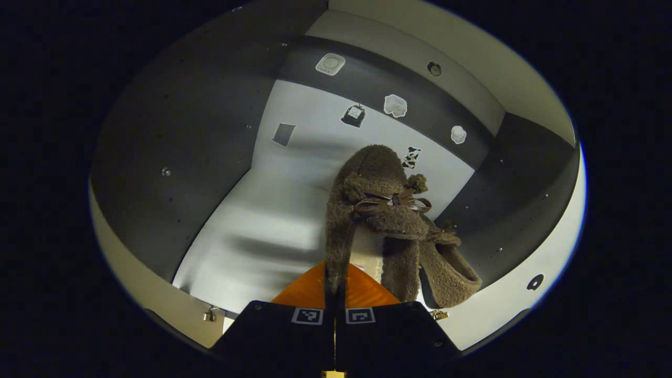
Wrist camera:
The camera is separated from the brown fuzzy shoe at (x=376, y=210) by 0.13 meters.
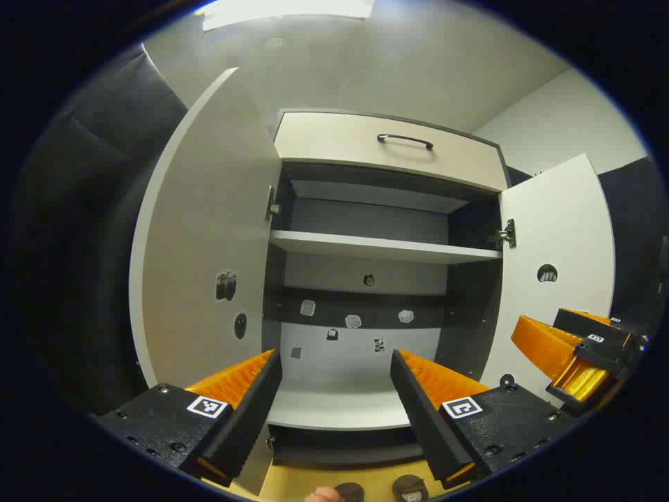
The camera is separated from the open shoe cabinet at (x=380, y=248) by 0.38 meters.
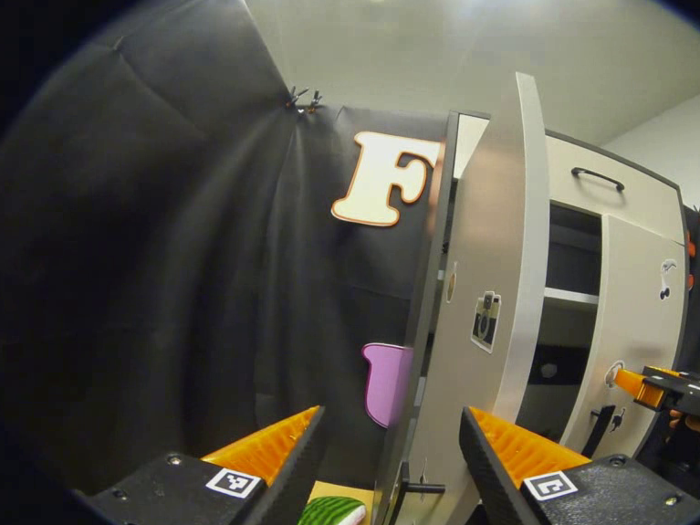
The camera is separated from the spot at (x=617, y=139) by 1.34 meters.
